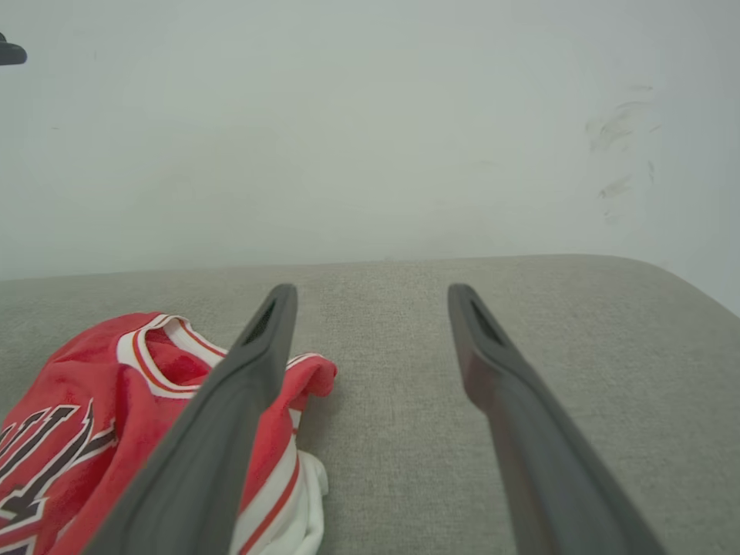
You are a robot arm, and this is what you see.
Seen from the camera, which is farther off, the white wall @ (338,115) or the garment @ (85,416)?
the white wall
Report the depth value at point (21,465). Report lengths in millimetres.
158 millimeters
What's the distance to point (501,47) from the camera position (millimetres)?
492 millimeters
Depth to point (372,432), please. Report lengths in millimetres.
223 millimeters
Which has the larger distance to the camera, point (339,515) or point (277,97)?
point (277,97)
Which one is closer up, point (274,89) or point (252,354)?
point (252,354)
